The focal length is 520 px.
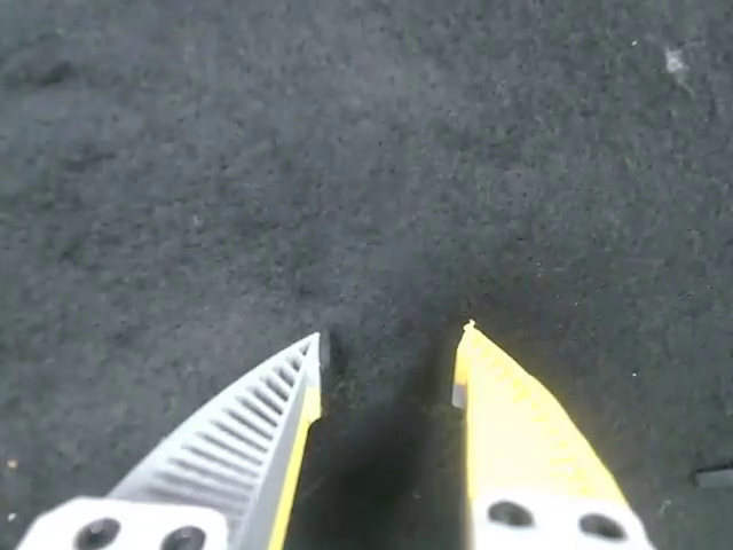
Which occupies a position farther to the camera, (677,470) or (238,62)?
(677,470)

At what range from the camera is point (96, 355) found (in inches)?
4.72

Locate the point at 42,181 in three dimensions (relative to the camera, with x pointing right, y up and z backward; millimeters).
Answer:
(-68, 19, -114)

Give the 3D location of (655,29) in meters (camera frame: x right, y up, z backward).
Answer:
(0.081, 0.064, -0.140)

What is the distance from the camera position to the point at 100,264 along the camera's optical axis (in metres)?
0.118

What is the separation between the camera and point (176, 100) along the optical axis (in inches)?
4.64

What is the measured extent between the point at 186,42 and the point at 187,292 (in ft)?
0.185

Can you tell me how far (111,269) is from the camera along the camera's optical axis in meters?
0.119

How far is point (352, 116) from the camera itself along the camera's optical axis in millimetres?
126

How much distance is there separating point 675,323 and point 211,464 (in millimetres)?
134

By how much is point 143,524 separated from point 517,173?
0.113 meters

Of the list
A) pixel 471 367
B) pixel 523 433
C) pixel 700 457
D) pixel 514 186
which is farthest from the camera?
pixel 700 457

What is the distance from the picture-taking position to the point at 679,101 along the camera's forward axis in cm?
14.4

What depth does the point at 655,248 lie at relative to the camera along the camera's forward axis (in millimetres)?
146

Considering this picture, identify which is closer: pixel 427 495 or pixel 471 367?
pixel 471 367

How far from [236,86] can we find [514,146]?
7.1 cm

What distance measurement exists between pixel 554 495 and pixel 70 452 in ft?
0.343

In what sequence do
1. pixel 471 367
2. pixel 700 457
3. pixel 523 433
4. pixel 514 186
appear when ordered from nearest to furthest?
pixel 523 433
pixel 471 367
pixel 514 186
pixel 700 457

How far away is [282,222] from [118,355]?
0.159 feet

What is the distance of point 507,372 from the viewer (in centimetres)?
11.0

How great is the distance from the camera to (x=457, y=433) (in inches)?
5.50

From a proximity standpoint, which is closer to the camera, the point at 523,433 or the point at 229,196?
the point at 523,433

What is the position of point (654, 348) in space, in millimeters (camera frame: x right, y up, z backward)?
(86, -23, -150)
